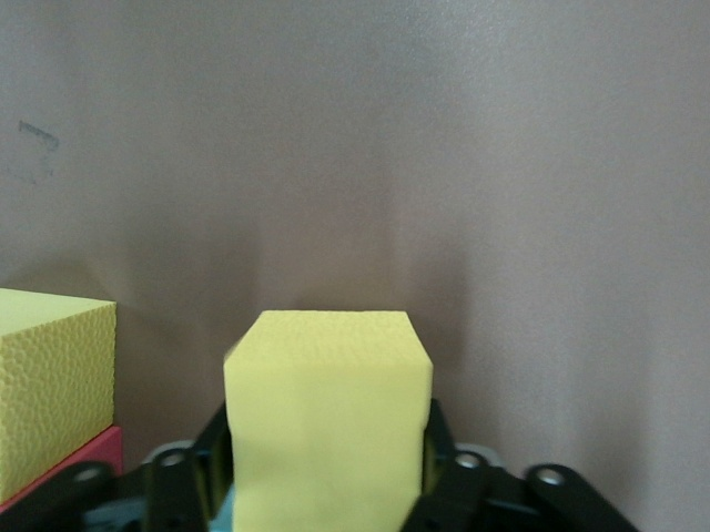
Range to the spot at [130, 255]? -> 19.3cm
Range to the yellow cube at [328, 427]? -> 12.7cm
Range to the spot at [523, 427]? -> 18.6cm
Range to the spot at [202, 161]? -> 18.5cm
